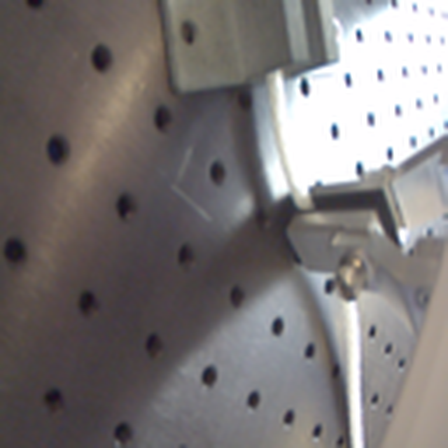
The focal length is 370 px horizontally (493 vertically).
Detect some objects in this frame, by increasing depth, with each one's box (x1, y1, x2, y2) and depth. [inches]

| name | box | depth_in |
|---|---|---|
| grey metal bracket | [161, 0, 340, 91] | 4.7 |
| metal rod | [266, 70, 312, 210] | 5.0 |
| metal rod | [343, 301, 364, 448] | 6.7 |

